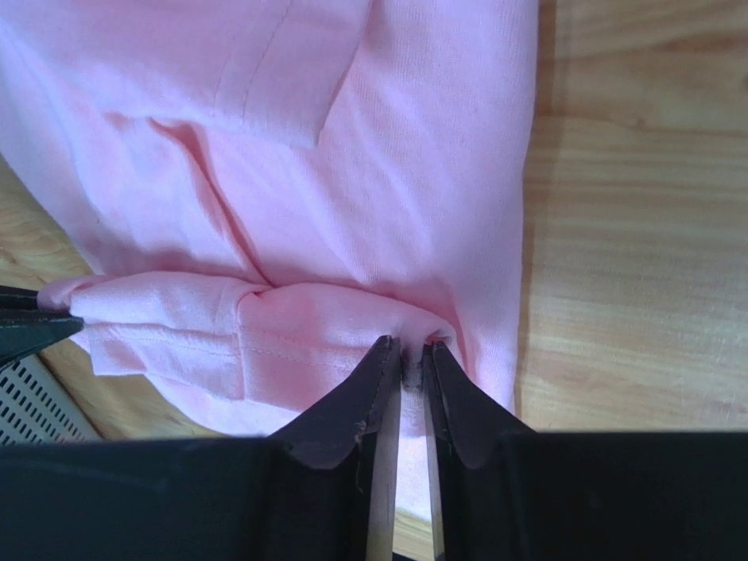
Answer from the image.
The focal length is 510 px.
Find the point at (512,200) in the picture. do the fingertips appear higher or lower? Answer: Lower.
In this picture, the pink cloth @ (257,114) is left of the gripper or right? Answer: Left.
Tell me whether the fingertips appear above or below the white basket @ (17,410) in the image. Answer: Above.
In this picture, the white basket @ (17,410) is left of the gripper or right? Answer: Left.
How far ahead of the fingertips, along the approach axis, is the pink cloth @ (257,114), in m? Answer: Approximately 0.011 m.
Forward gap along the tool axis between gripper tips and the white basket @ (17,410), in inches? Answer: Approximately 3.6 in.
